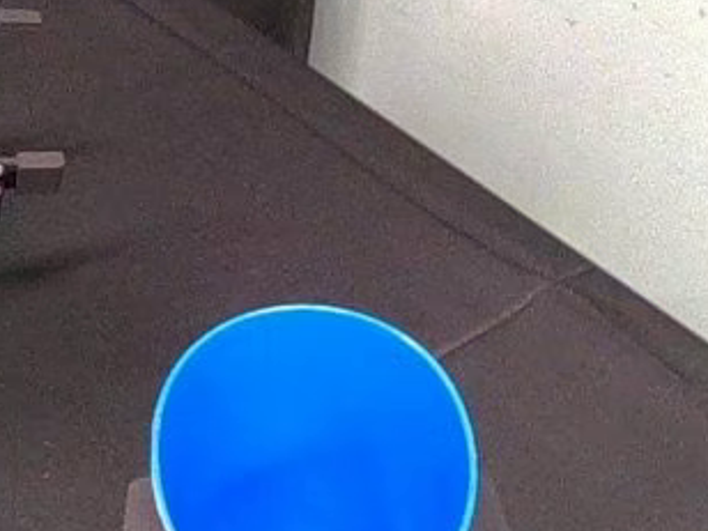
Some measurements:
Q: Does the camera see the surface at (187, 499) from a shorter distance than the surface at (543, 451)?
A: Yes.
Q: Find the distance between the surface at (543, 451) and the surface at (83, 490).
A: Approx. 19.0 centimetres.
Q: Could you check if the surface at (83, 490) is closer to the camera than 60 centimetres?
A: Yes.
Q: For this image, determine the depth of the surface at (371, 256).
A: Approx. 47.5 centimetres.
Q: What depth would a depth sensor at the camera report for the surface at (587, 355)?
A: Approx. 44.5 centimetres.
